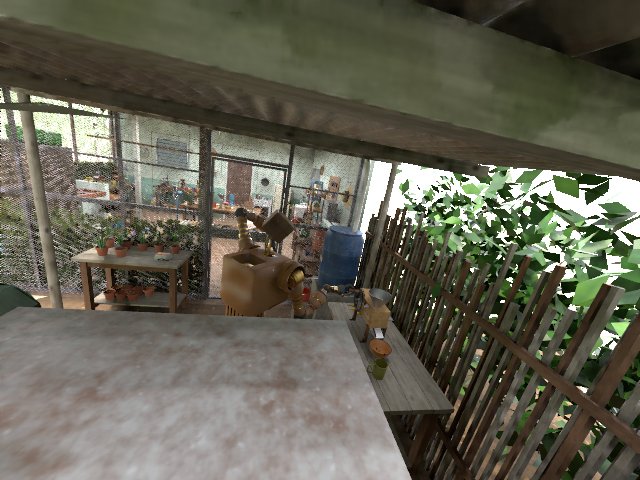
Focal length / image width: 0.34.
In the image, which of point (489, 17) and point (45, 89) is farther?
point (45, 89)

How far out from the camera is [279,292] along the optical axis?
1617mm

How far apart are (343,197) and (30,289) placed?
14.121ft

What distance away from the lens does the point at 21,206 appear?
9.420ft

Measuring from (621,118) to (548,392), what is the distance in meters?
1.447

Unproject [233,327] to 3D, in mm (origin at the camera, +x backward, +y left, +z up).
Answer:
(-929, 341, -345)

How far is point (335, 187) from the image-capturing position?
4541 millimetres

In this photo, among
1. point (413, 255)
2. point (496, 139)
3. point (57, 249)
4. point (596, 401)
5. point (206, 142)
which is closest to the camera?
point (496, 139)

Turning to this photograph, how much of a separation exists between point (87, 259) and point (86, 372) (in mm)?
2526

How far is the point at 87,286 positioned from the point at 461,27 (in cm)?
362.8

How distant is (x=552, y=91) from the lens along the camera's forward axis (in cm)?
20.3

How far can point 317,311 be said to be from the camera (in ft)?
9.737

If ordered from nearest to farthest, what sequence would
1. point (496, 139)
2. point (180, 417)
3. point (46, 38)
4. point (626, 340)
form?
point (46, 38) < point (496, 139) < point (180, 417) < point (626, 340)

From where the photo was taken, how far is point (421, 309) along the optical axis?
2.088 metres

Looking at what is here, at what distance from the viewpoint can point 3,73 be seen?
1.009 meters

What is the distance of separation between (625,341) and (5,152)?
17.251 feet

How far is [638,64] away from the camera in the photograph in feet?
0.698

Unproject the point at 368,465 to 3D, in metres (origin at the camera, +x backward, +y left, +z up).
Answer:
(-0.554, -0.114, -0.530)

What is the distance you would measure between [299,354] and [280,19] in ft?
2.928

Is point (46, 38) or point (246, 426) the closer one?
point (46, 38)

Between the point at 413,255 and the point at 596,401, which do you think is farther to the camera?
the point at 413,255

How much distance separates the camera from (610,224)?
176.2 centimetres

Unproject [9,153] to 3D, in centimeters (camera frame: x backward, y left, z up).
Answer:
(-256.8, 338.7, 94.4)
